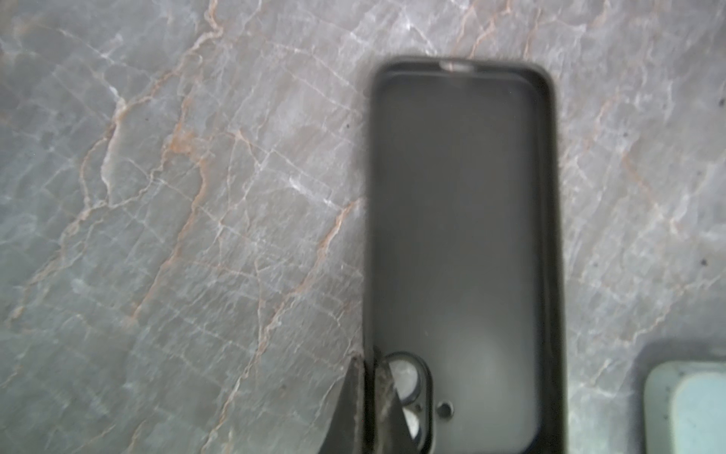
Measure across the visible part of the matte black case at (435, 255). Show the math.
True size ≈ 8.0 cm
Edges: (367, 257), (560, 254)
Size in the image = sqrt((560 - 367)^2 + (257 - 254)^2) = 193 px
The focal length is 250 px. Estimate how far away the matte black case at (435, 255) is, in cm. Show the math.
Depth = focal length * true size / size in the image = 250 * 8.0 / 193 = 10.4 cm
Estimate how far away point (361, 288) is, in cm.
10.2
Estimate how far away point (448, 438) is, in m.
0.099
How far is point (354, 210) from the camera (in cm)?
10.3
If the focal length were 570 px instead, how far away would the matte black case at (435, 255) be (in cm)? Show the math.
Depth = focal length * true size / size in the image = 570 * 8.0 / 193 = 23.6 cm
